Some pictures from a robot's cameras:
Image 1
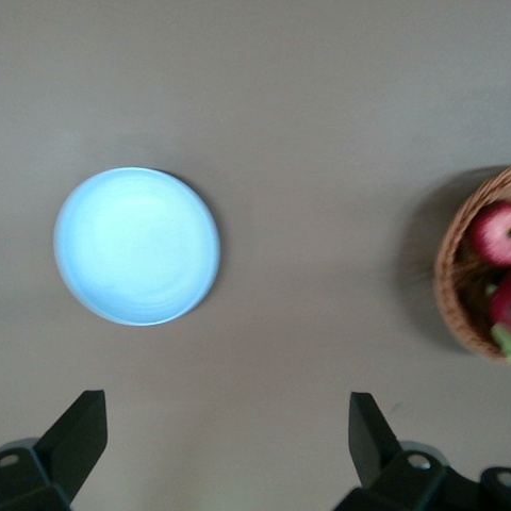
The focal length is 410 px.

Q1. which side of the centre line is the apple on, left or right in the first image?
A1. Right

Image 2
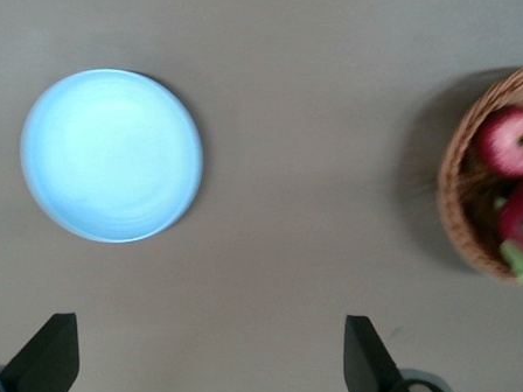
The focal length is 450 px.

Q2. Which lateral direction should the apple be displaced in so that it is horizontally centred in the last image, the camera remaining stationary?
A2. Left

